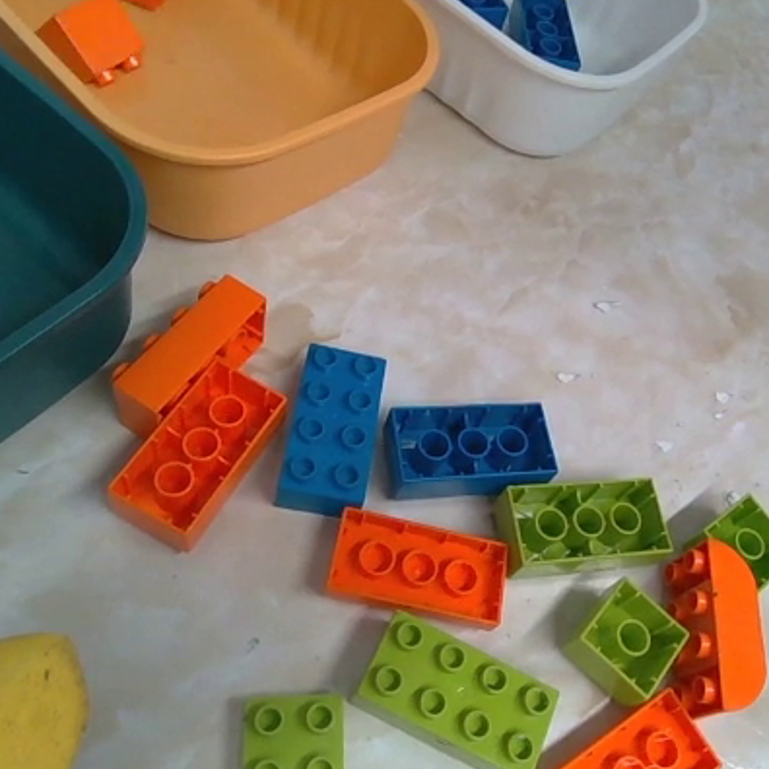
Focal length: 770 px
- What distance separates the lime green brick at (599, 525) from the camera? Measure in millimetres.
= 297
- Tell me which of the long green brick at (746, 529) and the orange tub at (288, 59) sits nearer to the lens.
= long green brick
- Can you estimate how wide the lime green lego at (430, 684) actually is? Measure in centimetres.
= 3.3
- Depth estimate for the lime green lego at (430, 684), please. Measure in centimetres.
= 25.2
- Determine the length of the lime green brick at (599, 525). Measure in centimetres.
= 6.8
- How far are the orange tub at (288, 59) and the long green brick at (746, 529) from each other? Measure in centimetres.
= 33.0
